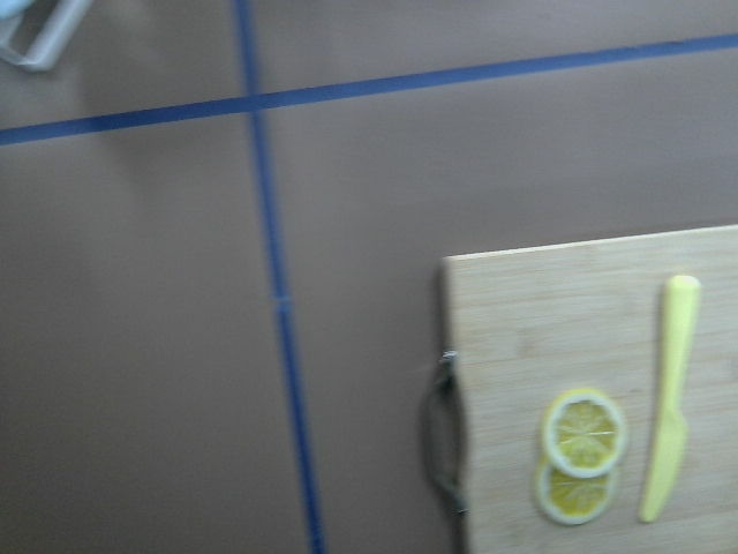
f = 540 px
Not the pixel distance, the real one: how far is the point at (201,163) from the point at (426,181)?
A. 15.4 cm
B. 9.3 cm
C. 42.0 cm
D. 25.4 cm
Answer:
A. 15.4 cm
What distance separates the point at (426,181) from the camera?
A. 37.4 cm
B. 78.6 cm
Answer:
A. 37.4 cm
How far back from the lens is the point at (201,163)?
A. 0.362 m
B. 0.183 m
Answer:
A. 0.362 m
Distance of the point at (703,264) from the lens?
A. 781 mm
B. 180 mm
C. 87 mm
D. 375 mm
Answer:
D. 375 mm
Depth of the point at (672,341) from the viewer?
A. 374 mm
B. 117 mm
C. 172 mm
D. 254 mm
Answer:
A. 374 mm
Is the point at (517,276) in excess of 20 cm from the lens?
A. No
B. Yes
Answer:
B. Yes
